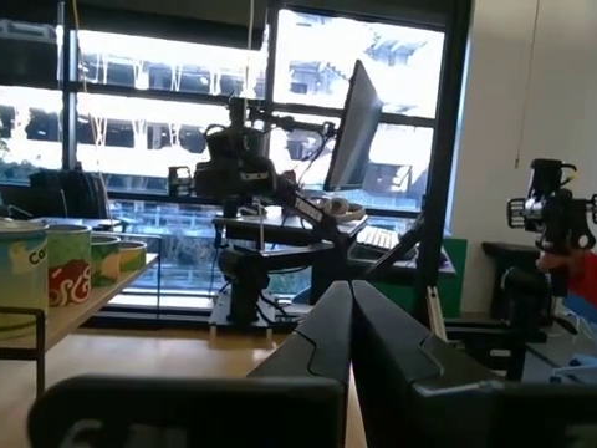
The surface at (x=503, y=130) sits 2.79 meters from the camera.
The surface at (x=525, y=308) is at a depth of 0.85 meters.
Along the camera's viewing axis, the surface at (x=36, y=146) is 2.99 meters out.
